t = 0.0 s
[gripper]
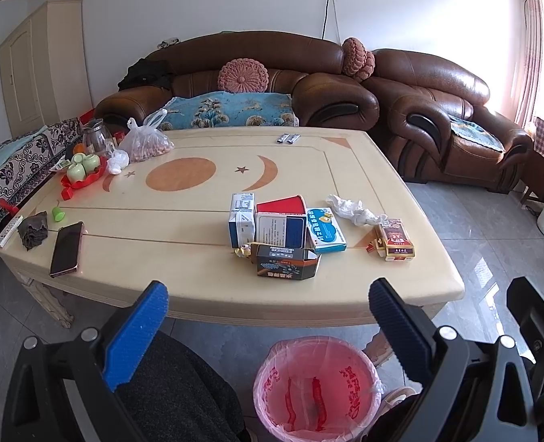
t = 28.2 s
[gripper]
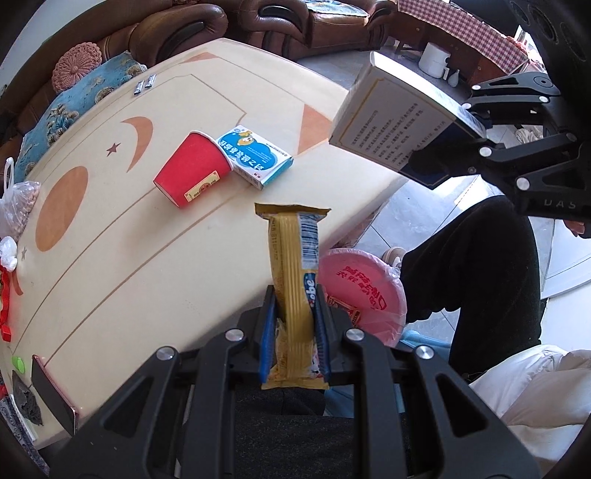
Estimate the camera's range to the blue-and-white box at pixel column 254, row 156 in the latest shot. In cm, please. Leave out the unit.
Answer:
28.0
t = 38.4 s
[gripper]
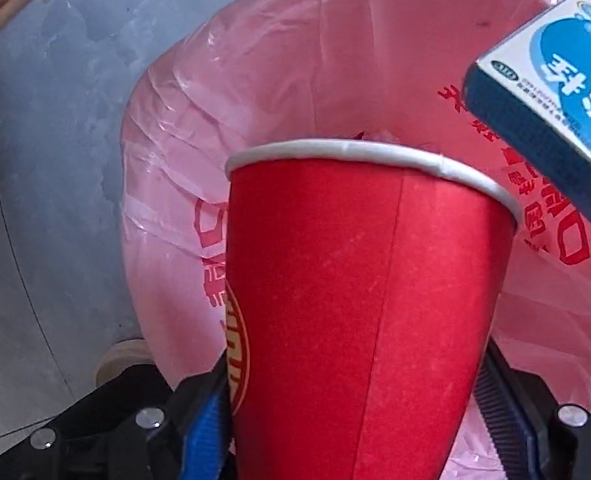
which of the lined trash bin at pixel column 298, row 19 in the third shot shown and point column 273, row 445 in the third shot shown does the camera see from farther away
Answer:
lined trash bin at pixel column 298, row 19 in the third shot shown
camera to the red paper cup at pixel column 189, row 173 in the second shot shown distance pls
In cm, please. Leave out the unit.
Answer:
23.9
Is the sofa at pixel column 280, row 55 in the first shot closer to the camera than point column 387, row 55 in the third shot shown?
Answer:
no
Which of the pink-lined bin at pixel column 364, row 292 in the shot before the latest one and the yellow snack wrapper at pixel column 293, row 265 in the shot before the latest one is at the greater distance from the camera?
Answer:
pink-lined bin
